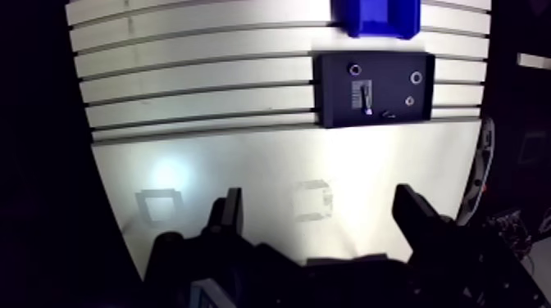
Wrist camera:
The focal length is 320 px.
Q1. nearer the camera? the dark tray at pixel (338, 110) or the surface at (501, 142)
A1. The dark tray at pixel (338, 110).

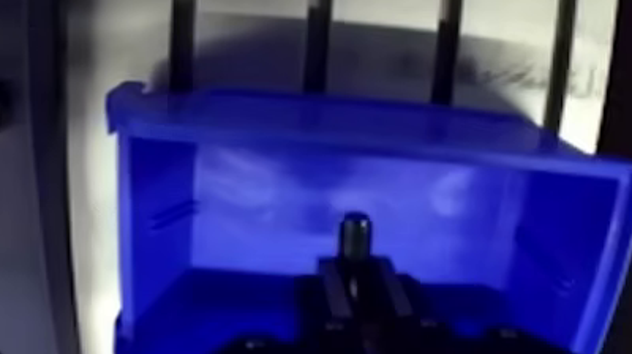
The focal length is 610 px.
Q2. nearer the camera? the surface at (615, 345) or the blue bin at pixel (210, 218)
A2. The blue bin at pixel (210, 218).

